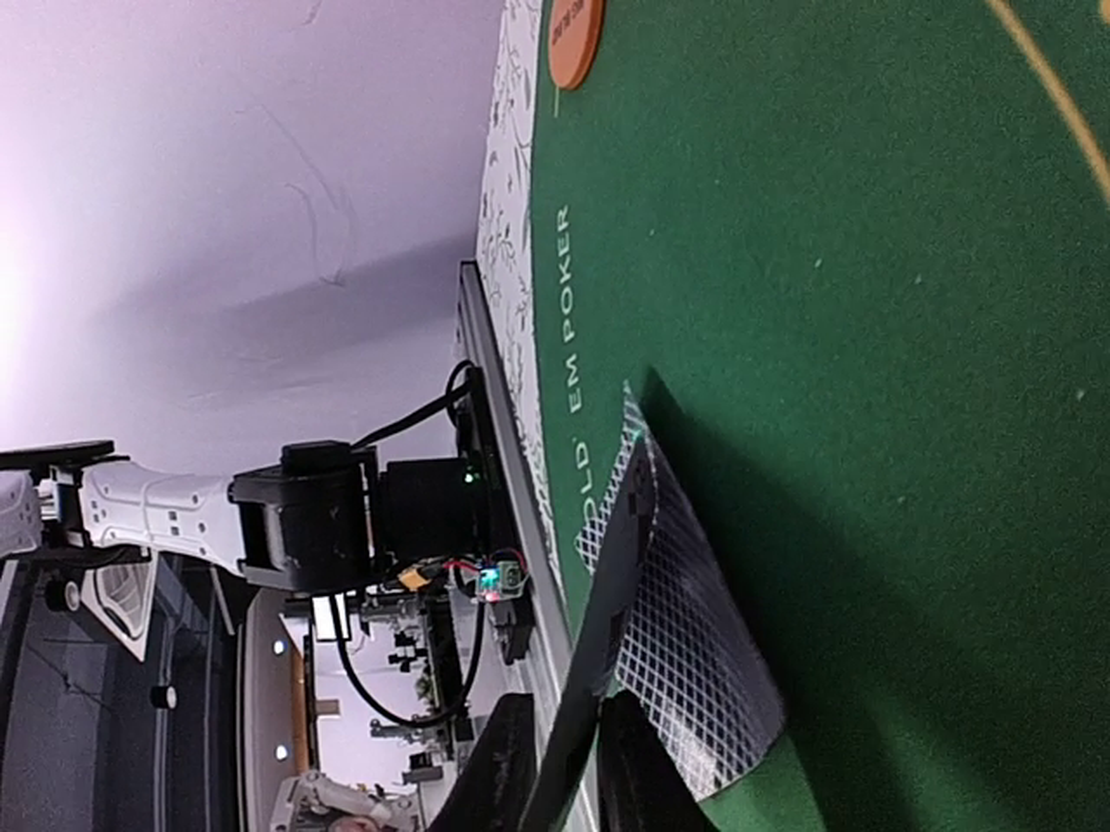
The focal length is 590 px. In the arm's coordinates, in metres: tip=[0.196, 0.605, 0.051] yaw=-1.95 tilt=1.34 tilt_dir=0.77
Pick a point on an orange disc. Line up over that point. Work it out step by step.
Orange disc: pixel (568, 26)
Spot straight below the gripper: (579, 712)
Gap right in the picture ≈ -0.074 m
Gap up in the picture ≈ 0.178 m
Picture right, in the arm's axes = (cos(yaw), sin(yaw)) = (cos(-1.95), sin(-1.95)) = (-0.370, -0.929)
Picture up, in the arm's axes = (-sin(yaw), cos(yaw)) = (0.929, -0.370)
Move = gap right * picture right + gap up * picture up = -0.074 * (-0.370, -0.929) + 0.178 * (0.929, -0.370) = (0.193, 0.003) m
New position = tip + move = (0.196, 0.605) + (0.193, 0.003) = (0.389, 0.608) m
Length of the move = sqrt(0.193^2 + 0.003^2) = 0.193 m
Already lined up (within 0.02 m)? 0.193 >= 0.02, so no
